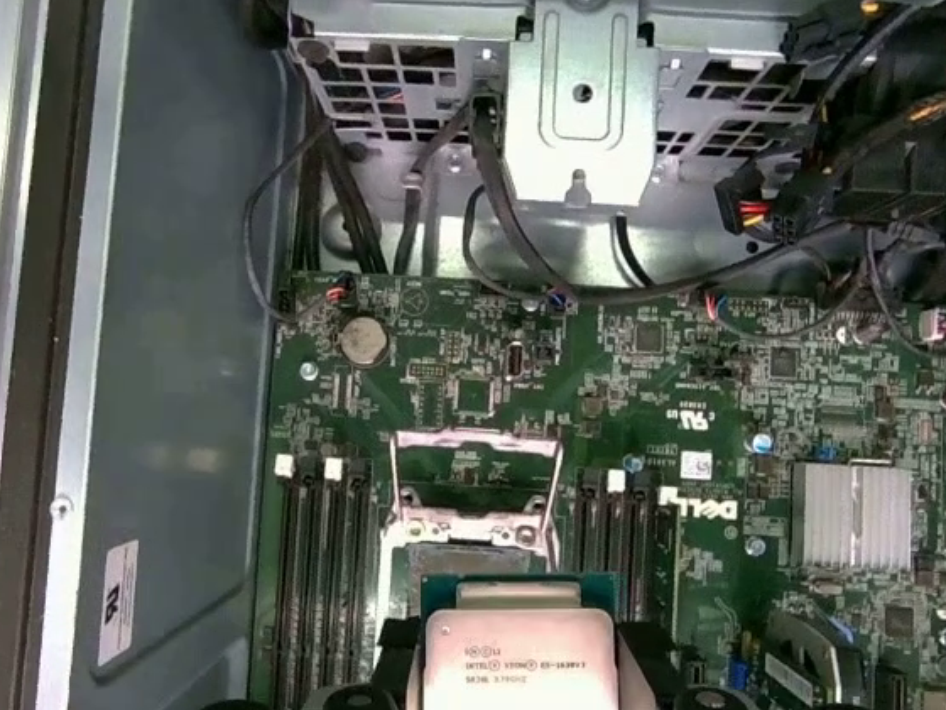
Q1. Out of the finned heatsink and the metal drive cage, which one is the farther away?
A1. finned heatsink

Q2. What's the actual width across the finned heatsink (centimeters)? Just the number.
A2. 4.7

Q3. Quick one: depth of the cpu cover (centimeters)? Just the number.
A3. 27.8

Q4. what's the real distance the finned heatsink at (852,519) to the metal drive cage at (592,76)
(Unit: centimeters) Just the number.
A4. 20.3

